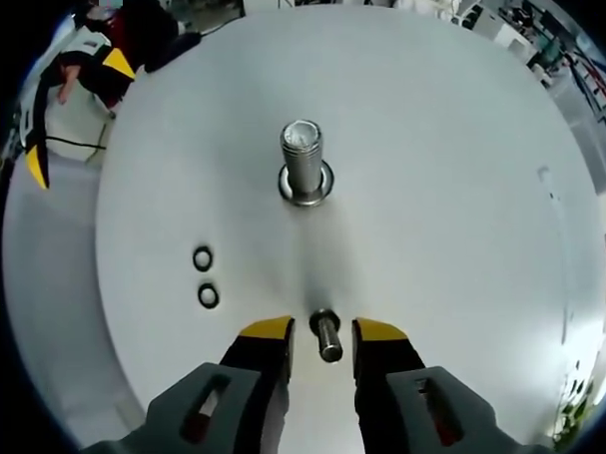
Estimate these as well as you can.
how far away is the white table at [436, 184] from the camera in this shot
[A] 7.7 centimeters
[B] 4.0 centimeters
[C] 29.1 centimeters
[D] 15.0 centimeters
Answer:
D
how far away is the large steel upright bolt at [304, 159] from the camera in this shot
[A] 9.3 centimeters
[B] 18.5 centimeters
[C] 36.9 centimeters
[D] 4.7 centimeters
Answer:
A
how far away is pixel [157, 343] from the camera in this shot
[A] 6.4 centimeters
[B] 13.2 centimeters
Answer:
B
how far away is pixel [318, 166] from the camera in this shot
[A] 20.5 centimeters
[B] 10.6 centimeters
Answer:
B
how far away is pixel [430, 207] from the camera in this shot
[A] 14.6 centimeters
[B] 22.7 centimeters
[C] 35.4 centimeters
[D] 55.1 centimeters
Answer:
A
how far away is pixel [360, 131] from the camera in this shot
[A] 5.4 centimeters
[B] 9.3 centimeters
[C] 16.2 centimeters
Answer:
C
